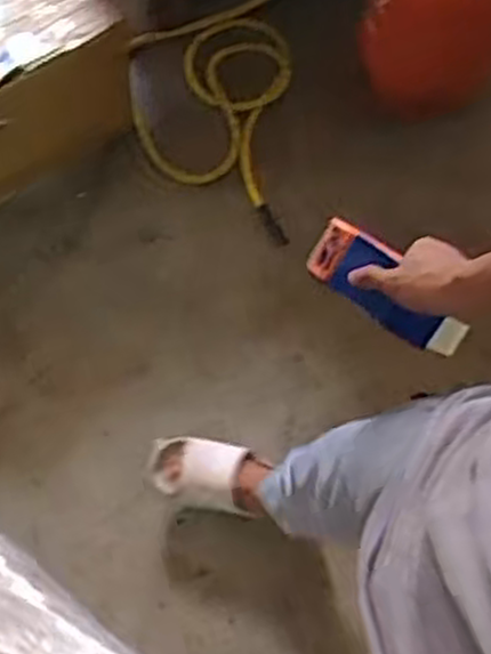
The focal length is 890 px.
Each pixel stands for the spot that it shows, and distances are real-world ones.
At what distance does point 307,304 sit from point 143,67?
60.6cm

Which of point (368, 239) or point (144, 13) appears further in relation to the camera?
point (144, 13)

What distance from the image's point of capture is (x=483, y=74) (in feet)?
5.594

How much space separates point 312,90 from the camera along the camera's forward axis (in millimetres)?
1772

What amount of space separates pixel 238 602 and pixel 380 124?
36.64 inches

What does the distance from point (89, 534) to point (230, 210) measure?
659 millimetres

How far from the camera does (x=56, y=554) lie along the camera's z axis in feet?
4.687

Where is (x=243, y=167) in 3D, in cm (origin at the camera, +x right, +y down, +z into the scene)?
(-0.4, -31.5, 173.4)

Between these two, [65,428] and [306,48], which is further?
[306,48]

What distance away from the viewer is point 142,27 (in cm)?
186.5

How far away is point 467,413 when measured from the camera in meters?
0.686

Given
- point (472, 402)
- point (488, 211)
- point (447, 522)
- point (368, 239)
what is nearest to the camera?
point (447, 522)

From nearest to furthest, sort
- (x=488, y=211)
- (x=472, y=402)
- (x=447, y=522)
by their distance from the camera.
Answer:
1. (x=447, y=522)
2. (x=472, y=402)
3. (x=488, y=211)

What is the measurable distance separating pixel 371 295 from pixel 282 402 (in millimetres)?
700

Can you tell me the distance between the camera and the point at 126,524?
145.8cm

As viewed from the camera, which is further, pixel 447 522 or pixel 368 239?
pixel 368 239

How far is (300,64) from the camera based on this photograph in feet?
5.869

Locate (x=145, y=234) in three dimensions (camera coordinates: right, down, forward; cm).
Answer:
(-18.9, -17.5, 166.0)

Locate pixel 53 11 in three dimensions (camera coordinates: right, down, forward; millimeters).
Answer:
(-338, -554, 1527)

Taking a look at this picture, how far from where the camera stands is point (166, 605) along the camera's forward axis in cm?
140.7

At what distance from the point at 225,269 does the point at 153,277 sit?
5.36 inches

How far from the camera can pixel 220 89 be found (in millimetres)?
1772

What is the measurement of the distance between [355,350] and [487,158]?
50.7 centimetres
